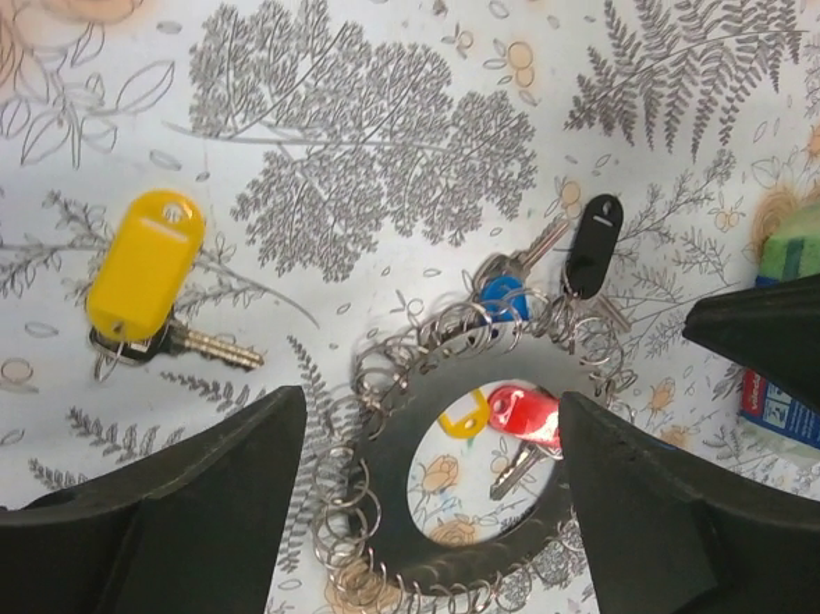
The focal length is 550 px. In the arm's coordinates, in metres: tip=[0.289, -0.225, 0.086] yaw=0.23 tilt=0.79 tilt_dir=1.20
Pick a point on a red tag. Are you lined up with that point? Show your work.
Red tag: pixel (521, 412)
Spot straight below the gripper: (342, 346)
Offset right in the picture: about 0.083 m
Offset up in the picture: about -0.041 m
Picture right, in the arm's axes = (cos(yaw), sin(yaw)) = (cos(0.23), sin(0.23)) = (0.974, 0.228)
Picture up, in the arm's axes = (-sin(yaw), cos(yaw)) = (-0.228, 0.974)
Move = offset right * picture right + offset up * picture up = 0.083 * (0.974, 0.228) + (-0.041) * (-0.228, 0.974) = (0.090, -0.021) m
Goal = tip + move = (0.289, -0.225) + (0.090, -0.021) = (0.379, -0.246) m
Distance to move = sqrt(0.090^2 + (-0.021)^2) = 0.092 m
Lined up (within 0.02 m)? 0.092 >= 0.02, so no
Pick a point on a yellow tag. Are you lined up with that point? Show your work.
Yellow tag: pixel (141, 277)
Spot straight below the gripper: (342, 346)
Offset right in the picture: about -0.065 m
Offset up in the picture: about 0.032 m
Picture right, in the arm's axes = (cos(yaw), sin(yaw)) = (cos(0.23), sin(0.23)) = (0.974, 0.228)
Picture up, in the arm's axes = (-sin(yaw), cos(yaw)) = (-0.228, 0.974)
Move = offset right * picture right + offset up * picture up = -0.065 * (0.974, 0.228) + 0.032 * (-0.228, 0.974) = (-0.071, 0.016) m
Goal = tip + move = (0.289, -0.225) + (-0.071, 0.016) = (0.218, -0.209) m
Distance to move = sqrt((-0.071)^2 + 0.016^2) = 0.073 m
Lined up (within 0.02 m)? 0.073 >= 0.02, so no
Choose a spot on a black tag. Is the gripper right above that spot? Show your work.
Black tag: pixel (595, 241)
Spot straight below the gripper: (342, 346)
Offset right in the picture: about 0.117 m
Offset up in the picture: about 0.036 m
Picture right, in the arm's axes = (cos(yaw), sin(yaw)) = (cos(0.23), sin(0.23)) = (0.974, 0.228)
Picture up, in the arm's axes = (-sin(yaw), cos(yaw)) = (-0.228, 0.974)
Move = offset right * picture right + offset up * picture up = 0.117 * (0.974, 0.228) + 0.036 * (-0.228, 0.974) = (0.106, 0.062) m
Goal = tip + move = (0.289, -0.225) + (0.106, 0.062) = (0.395, -0.163) m
Distance to move = sqrt(0.106^2 + 0.062^2) = 0.123 m
Lined up (within 0.02 m)? 0.123 >= 0.02, so no
